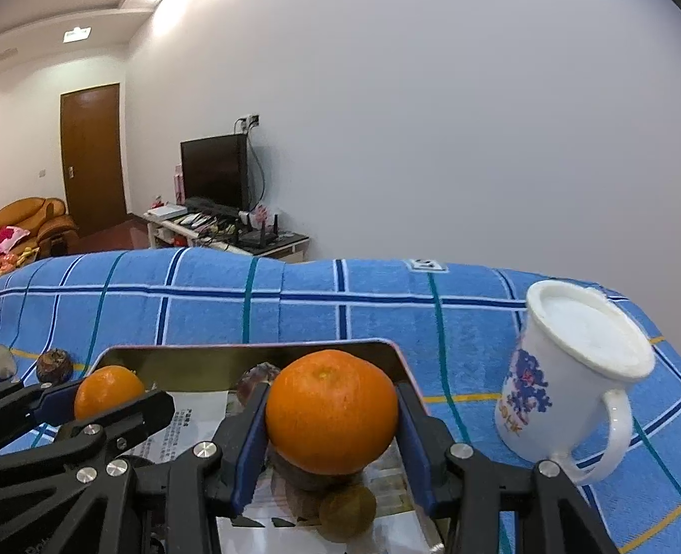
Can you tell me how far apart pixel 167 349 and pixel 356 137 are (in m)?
1.257

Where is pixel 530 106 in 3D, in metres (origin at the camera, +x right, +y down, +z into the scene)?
(0.623, -0.585, 0.760)

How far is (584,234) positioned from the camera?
2.537 feet

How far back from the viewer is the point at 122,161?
3321 millimetres

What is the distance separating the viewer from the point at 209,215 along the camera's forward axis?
182.1 centimetres

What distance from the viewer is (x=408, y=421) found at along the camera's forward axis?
0.291 feet

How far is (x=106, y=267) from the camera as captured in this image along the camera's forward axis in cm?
25.4

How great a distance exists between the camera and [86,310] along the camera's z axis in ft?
0.743

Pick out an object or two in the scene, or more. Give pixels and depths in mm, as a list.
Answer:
- greenish fruit (347,511): 109 mm
- bigger orange (332,423): 84 mm
- white mug (573,383): 118 mm

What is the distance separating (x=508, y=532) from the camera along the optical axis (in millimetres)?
104

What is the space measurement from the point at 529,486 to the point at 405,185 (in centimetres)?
120.3

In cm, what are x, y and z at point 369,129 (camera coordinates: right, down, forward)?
(12.2, -61.9, 118.0)

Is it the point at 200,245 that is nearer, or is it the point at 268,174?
the point at 200,245

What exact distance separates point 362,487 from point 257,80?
6.213 ft

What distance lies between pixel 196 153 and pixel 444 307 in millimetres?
2046

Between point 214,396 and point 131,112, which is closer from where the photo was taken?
point 214,396

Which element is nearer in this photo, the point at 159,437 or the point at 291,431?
the point at 291,431

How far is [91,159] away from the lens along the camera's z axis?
2.928m
